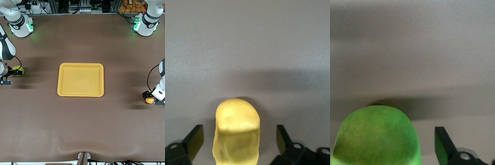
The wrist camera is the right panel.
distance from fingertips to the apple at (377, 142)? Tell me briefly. Close to 1.2 inches.
